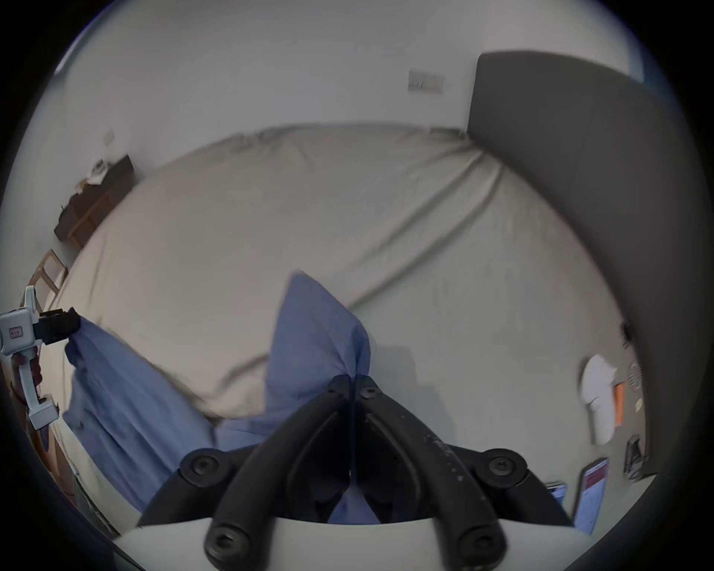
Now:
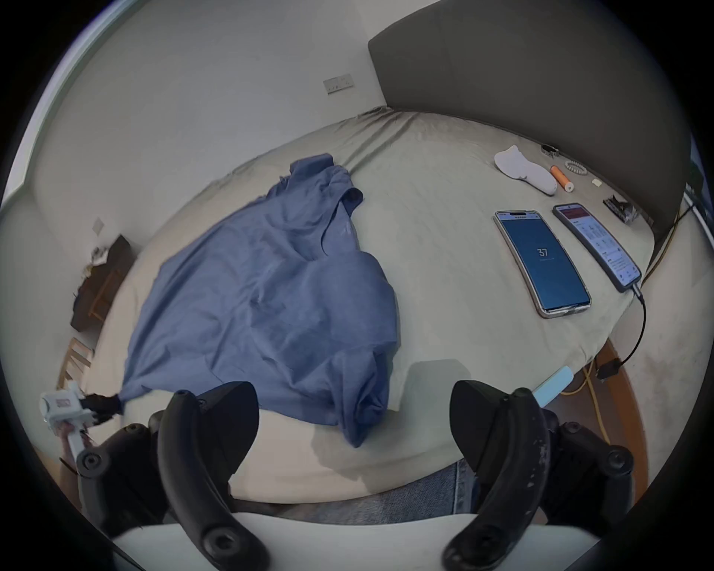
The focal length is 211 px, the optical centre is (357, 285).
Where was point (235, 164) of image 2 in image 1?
[270, 124]
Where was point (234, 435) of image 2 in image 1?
on the gripper
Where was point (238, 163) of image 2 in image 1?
[274, 124]
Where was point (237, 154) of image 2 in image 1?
[276, 114]
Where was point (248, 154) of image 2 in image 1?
[289, 118]
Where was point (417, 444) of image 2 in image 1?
out of view
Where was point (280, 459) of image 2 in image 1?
out of view
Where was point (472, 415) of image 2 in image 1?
on the gripper
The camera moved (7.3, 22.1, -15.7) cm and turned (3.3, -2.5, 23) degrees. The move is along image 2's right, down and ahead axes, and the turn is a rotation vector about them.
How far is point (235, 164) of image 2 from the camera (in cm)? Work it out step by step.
In image 1: (270, 124)
Lens distortion: too large to triangulate
Estimated depth ≈ 108.5 cm
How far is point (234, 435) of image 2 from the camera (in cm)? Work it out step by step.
In image 1: it moves with the camera, so can't triangulate
Estimated depth ≈ 7.1 cm
